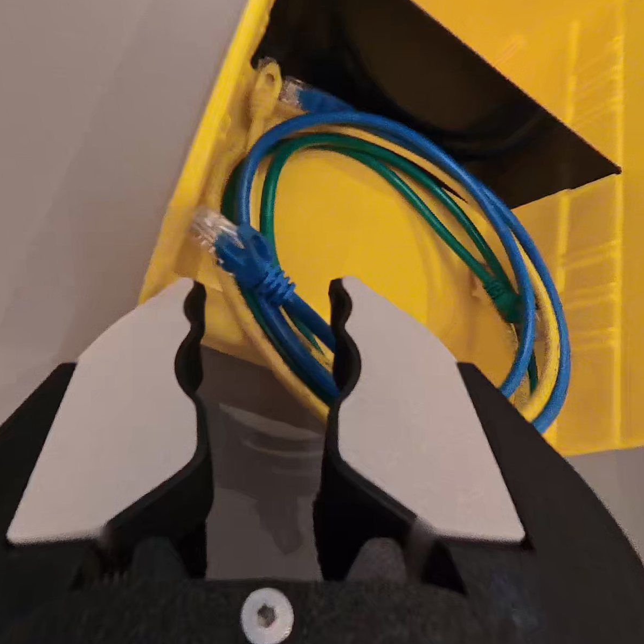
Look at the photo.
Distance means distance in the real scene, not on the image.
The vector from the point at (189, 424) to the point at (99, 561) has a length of 0.024m.
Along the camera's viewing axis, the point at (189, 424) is 0.076m out.
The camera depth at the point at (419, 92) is 0.221m.
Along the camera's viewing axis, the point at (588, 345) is 0.227m out.
